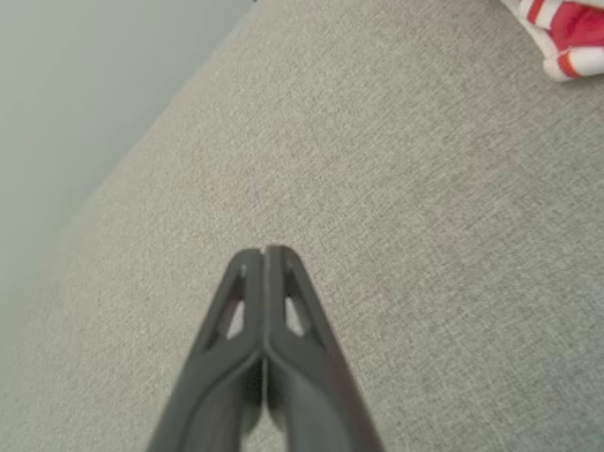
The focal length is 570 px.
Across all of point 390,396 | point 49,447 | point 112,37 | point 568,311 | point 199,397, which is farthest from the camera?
point 112,37

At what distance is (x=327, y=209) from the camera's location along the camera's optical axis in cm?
25.4

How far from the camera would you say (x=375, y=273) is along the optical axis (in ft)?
0.73

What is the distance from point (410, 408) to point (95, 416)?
21.0 cm

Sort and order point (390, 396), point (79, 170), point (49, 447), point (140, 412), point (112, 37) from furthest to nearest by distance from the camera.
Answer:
point (79, 170)
point (112, 37)
point (49, 447)
point (140, 412)
point (390, 396)

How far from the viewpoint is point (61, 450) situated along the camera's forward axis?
0.34 metres

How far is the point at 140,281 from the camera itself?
349mm

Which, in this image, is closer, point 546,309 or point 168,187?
point 546,309

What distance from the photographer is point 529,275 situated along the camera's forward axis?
182 mm

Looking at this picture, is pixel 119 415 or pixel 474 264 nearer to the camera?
pixel 474 264

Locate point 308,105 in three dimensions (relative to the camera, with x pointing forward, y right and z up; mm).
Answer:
(299, 3, 63)

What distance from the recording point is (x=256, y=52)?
0.38m

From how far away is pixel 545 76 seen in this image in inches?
8.07

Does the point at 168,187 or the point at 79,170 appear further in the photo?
the point at 79,170

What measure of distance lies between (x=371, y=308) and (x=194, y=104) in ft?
0.85

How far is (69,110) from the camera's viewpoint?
80.5 cm

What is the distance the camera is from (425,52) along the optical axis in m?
0.25

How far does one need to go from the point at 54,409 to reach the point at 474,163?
309mm

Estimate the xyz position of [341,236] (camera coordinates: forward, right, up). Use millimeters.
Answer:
(242, 16, -4)

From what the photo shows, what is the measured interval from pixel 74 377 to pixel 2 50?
1.838ft

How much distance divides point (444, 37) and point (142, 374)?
0.738 feet

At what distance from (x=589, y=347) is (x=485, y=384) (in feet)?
0.10

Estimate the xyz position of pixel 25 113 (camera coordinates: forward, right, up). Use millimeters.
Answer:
(795, -402, 165)
